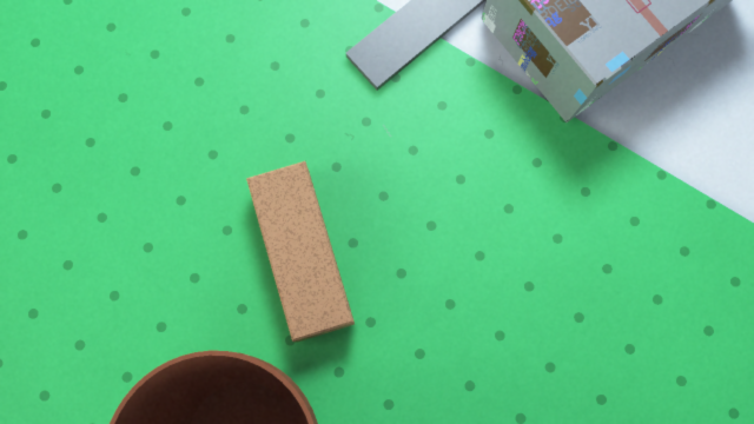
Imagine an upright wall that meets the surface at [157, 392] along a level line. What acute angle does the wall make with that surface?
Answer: Approximately 6 degrees
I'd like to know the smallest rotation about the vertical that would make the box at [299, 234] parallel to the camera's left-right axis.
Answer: Approximately 73 degrees
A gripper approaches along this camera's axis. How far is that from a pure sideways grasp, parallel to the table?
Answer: Approximately 79 degrees
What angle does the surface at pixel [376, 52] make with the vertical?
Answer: Approximately 90 degrees
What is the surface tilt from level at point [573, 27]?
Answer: Approximately 0 degrees
